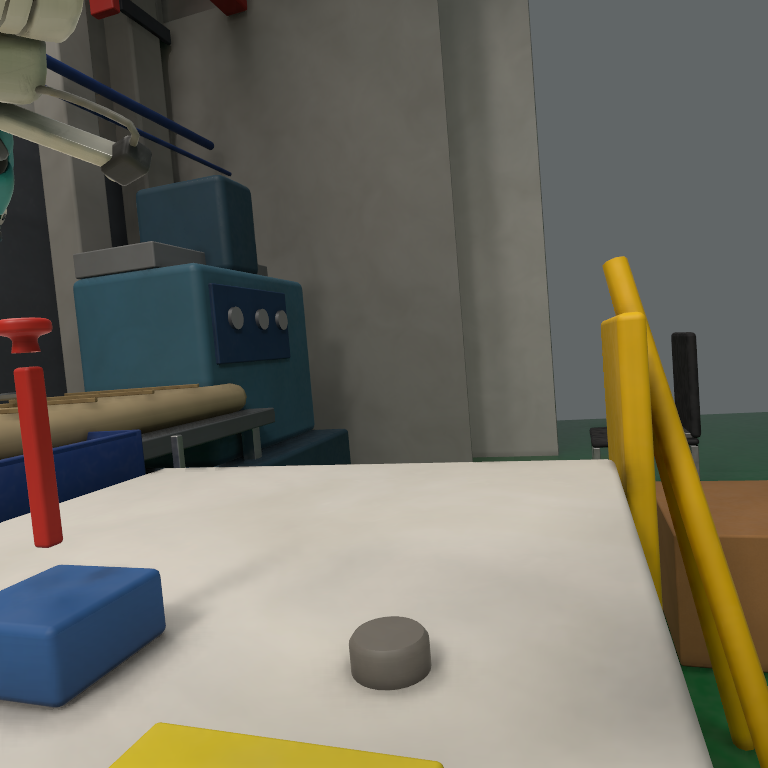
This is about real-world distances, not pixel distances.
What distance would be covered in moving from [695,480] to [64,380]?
13.558 feet

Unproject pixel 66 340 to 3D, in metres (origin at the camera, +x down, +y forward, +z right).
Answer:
(-0.269, 3.637, -1.965)

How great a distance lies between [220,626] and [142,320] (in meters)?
2.726

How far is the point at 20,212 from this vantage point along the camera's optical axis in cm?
381.8

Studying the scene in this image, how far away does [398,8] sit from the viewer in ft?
14.032

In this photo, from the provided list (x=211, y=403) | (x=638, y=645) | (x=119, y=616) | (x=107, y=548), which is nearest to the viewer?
(x=638, y=645)

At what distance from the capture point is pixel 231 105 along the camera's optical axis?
4749 mm

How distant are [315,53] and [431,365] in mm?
2548

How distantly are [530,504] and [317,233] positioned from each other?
4194 millimetres

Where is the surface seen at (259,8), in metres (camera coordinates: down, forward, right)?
(-2.943, 4.606, -0.976)

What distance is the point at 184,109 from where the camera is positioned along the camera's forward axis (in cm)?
488.3

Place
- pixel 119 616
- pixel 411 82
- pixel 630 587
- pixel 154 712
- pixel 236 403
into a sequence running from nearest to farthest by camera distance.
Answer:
1. pixel 154 712
2. pixel 119 616
3. pixel 630 587
4. pixel 236 403
5. pixel 411 82

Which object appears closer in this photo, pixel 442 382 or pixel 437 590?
pixel 437 590

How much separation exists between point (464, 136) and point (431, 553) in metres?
4.696

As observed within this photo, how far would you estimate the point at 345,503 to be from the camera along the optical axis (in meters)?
0.770

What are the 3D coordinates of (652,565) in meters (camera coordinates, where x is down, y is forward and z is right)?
(0.263, 0.850, 0.388)

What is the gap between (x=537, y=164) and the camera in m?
4.545

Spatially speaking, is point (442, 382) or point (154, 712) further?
point (442, 382)

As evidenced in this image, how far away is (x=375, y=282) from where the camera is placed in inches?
177.18

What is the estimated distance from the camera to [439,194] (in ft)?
14.096

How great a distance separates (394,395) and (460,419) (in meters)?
0.540

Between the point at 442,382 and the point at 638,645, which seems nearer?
the point at 638,645

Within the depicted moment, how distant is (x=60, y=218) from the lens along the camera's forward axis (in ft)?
11.727
